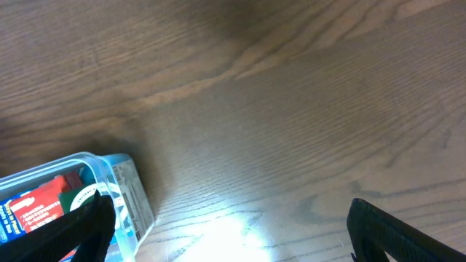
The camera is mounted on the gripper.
Operator: Approach-axis distance from fingertips to the container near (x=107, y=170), please. Roughly is fine.
Robot: 0.14 m
Operator: For the next grasp on the container, shift left or shift right?
Robot: Left
